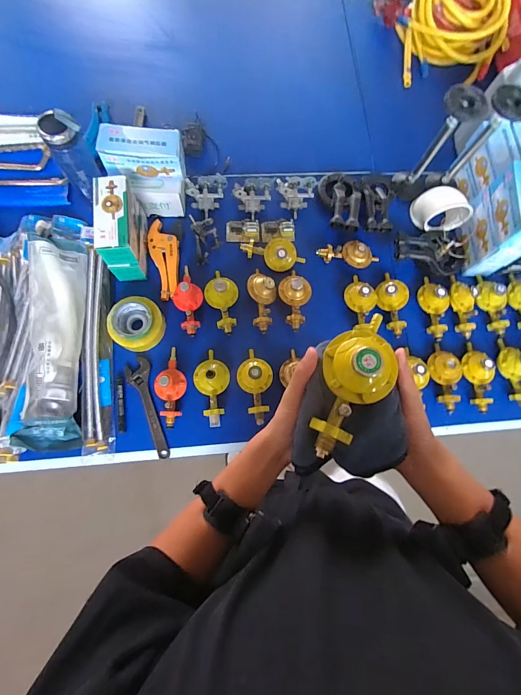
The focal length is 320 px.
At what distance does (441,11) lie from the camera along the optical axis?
3.488ft

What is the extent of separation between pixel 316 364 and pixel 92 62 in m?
1.55

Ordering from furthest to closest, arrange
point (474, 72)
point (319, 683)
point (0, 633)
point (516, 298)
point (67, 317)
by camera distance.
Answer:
point (0, 633), point (474, 72), point (516, 298), point (67, 317), point (319, 683)

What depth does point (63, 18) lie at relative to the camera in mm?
1131

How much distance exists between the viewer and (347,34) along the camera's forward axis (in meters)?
1.15

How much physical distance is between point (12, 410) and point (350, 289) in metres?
0.85

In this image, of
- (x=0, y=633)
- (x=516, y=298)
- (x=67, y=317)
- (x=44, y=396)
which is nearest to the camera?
(x=44, y=396)

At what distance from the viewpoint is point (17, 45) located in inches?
44.58

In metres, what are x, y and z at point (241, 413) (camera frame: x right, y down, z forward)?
(-0.047, 0.159, 0.775)

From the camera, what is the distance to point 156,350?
31.40 inches

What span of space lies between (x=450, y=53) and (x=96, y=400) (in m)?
1.53

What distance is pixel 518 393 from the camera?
82.2 cm

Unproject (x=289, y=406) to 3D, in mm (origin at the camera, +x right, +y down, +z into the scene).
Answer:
(34, 70, 381)

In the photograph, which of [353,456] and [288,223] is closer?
[353,456]

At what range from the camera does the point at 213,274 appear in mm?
875

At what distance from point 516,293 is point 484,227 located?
0.21 metres

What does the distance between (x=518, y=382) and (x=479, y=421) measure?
5.71 inches

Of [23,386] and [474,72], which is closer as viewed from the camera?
[23,386]

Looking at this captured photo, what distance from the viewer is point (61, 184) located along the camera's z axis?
88.9 centimetres

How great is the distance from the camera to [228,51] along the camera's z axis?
1228 mm

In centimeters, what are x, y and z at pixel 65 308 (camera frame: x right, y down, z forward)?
(-46.9, -9.3, 77.5)

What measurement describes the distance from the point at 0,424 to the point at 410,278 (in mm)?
1075

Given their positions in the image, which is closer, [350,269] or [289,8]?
[350,269]
